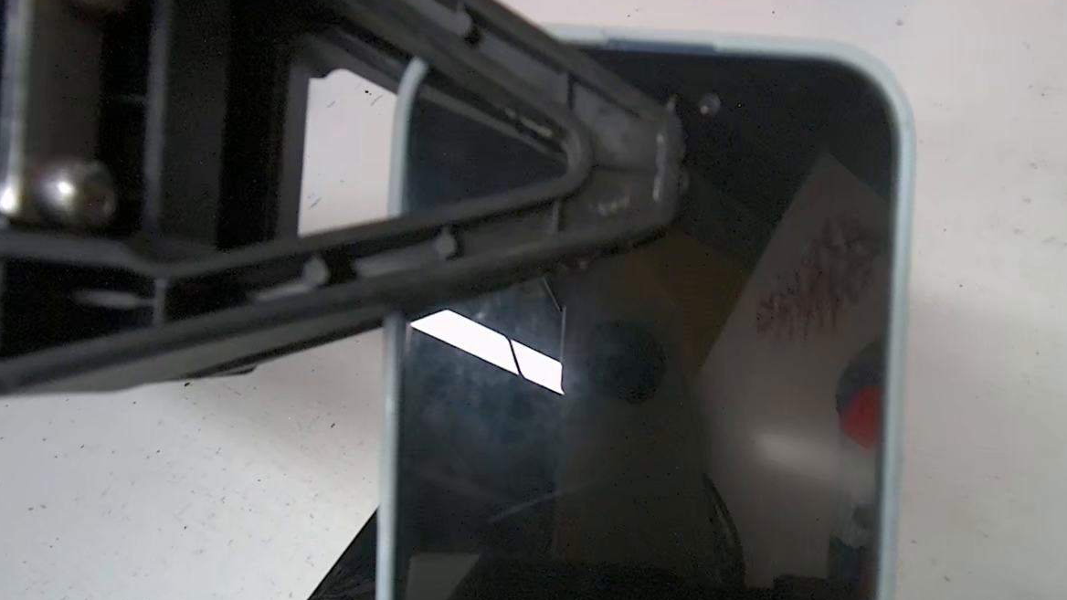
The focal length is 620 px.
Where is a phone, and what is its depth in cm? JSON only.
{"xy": [634, 521], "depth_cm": 8.7}
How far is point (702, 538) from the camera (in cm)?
8.6
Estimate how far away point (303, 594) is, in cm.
26.2
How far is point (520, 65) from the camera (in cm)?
8.1
